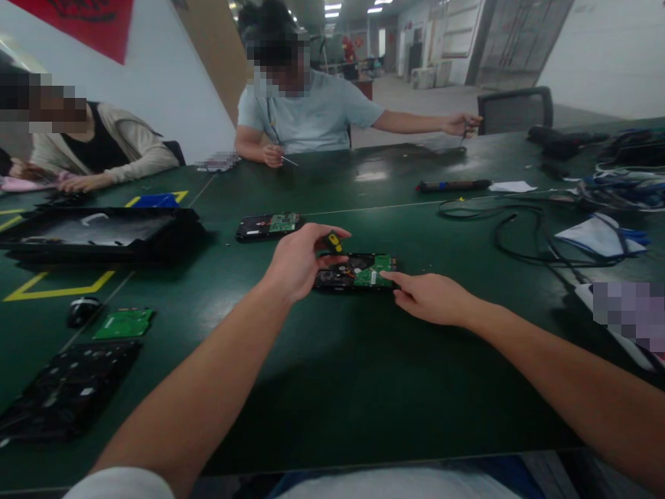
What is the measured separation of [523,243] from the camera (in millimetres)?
448

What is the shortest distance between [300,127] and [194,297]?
1.043m

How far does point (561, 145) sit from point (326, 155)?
897 mm

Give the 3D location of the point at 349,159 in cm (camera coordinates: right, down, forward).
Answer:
(7.6, -50.1, 105.6)

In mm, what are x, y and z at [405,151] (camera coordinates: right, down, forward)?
(303, -534, 1013)

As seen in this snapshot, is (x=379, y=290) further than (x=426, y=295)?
Yes

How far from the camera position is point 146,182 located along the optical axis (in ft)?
3.584

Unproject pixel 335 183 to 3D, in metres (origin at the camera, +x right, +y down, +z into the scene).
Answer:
(0.013, -0.294, 0.838)

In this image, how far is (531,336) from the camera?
252mm

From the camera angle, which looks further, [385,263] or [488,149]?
[488,149]

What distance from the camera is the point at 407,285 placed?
0.334 metres

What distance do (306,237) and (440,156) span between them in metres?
0.913

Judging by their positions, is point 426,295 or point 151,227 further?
point 151,227

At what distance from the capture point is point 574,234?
0.445 m

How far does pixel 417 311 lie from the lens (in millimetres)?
315

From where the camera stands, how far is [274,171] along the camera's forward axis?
3.196ft

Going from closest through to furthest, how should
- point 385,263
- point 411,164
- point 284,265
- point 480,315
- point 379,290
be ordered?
point 284,265 → point 480,315 → point 379,290 → point 385,263 → point 411,164

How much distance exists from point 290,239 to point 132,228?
1.623ft

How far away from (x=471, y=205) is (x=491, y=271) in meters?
0.278

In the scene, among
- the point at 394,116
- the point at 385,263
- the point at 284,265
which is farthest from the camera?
the point at 394,116

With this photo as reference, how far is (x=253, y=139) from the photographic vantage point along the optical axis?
112.0cm

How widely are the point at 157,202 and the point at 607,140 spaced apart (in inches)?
56.76

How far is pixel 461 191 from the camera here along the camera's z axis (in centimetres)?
65.1
